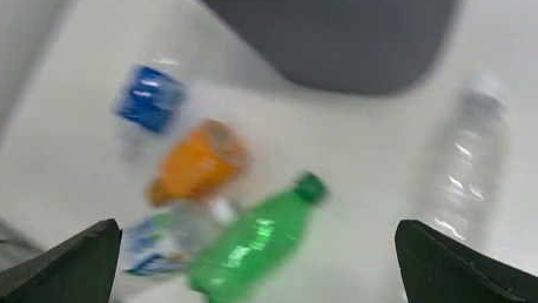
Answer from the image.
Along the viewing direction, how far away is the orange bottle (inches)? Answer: 18.1 inches from the camera.
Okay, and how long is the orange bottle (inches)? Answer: Best guess, 4.6 inches.
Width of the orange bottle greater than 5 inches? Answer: No
